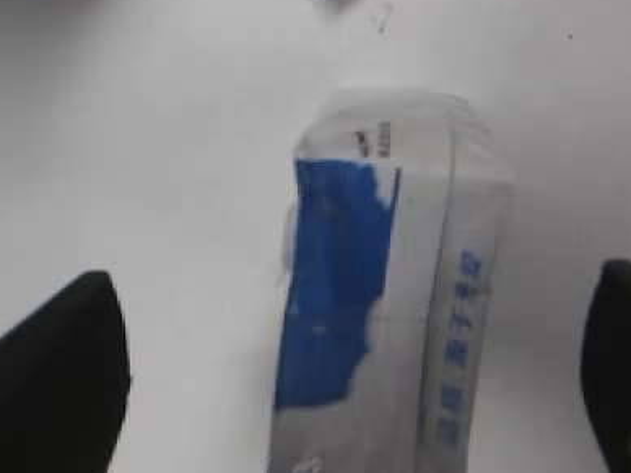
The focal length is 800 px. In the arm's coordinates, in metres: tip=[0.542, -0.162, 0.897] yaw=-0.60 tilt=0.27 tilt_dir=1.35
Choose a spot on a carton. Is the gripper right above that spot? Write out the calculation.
Carton: at (381, 321)
Spot straight below the gripper: (366, 305)
Error right in the image ~ 0.003 m
Error up in the image ~ -0.003 m
Image right, in the arm's axes = (cos(yaw), sin(yaw)) = (cos(-0.60), sin(-0.60)) = (0.825, -0.565)
Image up, in the arm's axes = (-sin(yaw), cos(yaw)) = (0.565, 0.825)
Move = error right * image right + error up * image up = 0.003 * (0.825, -0.565) + (-0.003) * (0.565, 0.825) = (0.001, -0.004) m
Target = tip + move = (0.542, -0.162) + (0.001, -0.004) = (0.543, -0.166) m
Distance to move = sqrt(0.001**2 + (-0.004)**2) = 0.004 m
Lined up (within 0.02 m)? 0.004 < 0.02, so yes
